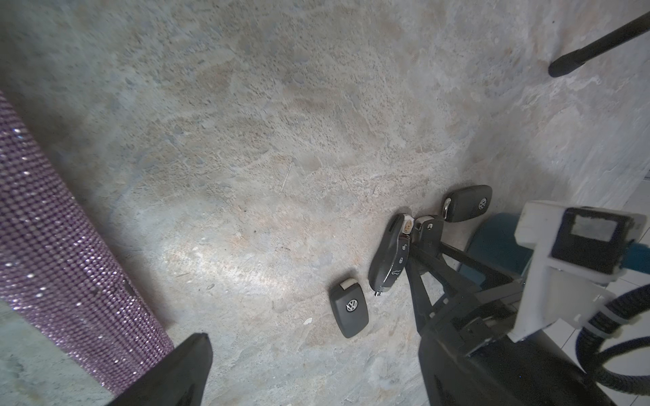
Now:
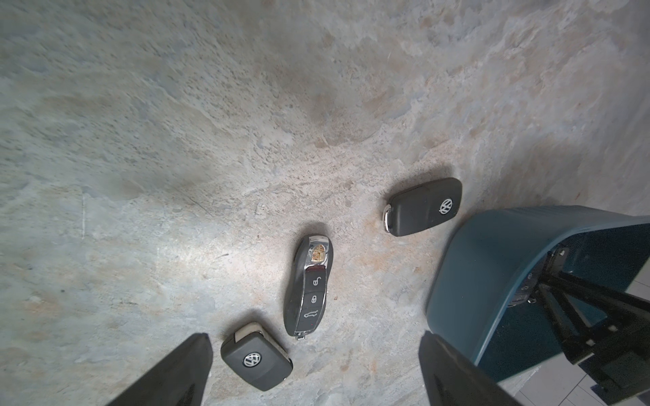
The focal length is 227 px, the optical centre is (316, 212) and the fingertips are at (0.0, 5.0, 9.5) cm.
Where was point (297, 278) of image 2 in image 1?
[391, 244]
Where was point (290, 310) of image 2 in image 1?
[382, 268]
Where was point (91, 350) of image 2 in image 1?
[252, 284]
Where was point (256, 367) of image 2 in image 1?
[353, 312]
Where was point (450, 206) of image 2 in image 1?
[484, 204]
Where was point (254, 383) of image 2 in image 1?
[342, 330]
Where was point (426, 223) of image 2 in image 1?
[469, 214]
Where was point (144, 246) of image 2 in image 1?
[309, 205]
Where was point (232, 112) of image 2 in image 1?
[380, 122]
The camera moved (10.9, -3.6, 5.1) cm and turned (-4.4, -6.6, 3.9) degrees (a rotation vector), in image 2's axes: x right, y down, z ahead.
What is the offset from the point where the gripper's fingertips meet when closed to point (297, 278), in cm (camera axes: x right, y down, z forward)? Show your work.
Match in image 1: (391, 244)
Lens distortion: small
Without the rotation = (391, 244) rotated by (4.4, 6.6, -3.9) degrees = (422, 221)
Parallax in x = 422 - 297 = 125 px
Pixels from centre = 422 - 316 = 106 px
Depth = (focal length · move right - pixels from centre · move ahead) / parallax = (227 · 10.9 - 106 · 5.1) / 125 = (2474.3 - 540.6) / 125 = 1933.7 / 125 = 15.5 cm
Right of the camera ≈ -1.3 cm
Down from the camera ≈ 4.2 cm
Offset = (right, down, depth) - fingertips = (-1.3, 4.2, 15.5) - (0.0, 5.0, 9.5) = (-1.3, -0.8, 6.0) cm
Between the fingers? no
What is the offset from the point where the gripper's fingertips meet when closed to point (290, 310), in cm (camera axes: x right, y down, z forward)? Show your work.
Match in image 1: (382, 268)
Lens distortion: small
Without the rotation = (382, 268) rotated by (4.4, 6.6, -3.9) degrees = (413, 246)
Parallax in x = 413 - 290 = 123 px
Pixels from centre = 413 - 316 = 97 px
Depth = (focal length · move right - pixels from centre · move ahead) / parallax = (227 · 10.9 - 97 · 5.1) / 123 = (2474.3 - 494.7) / 123 = 1979.6 / 123 = 16.1 cm
Right of the camera ≈ -1.8 cm
Down from the camera ≈ 6.4 cm
Offset = (right, down, depth) - fingertips = (-1.8, 6.4, 16.1) - (0.0, 5.0, 9.5) = (-1.8, 1.4, 6.6) cm
Between the fingers? no
